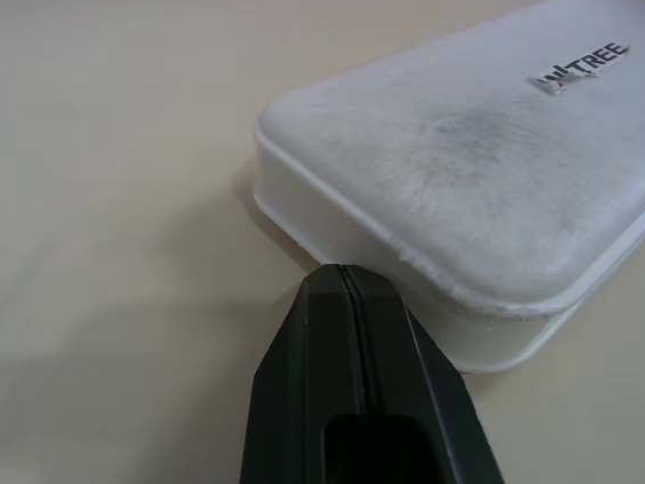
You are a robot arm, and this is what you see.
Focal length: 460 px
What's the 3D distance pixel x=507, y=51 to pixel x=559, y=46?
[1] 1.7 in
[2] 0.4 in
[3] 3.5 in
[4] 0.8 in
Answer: 4
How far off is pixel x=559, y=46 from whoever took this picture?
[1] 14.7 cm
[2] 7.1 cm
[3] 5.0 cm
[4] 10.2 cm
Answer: 1
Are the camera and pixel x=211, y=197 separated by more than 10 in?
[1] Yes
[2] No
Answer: 2
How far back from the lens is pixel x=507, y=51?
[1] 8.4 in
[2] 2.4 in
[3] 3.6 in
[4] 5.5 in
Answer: 4
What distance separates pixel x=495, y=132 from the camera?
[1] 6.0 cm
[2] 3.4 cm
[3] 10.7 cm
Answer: 3
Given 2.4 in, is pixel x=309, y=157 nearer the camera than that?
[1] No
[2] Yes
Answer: 1
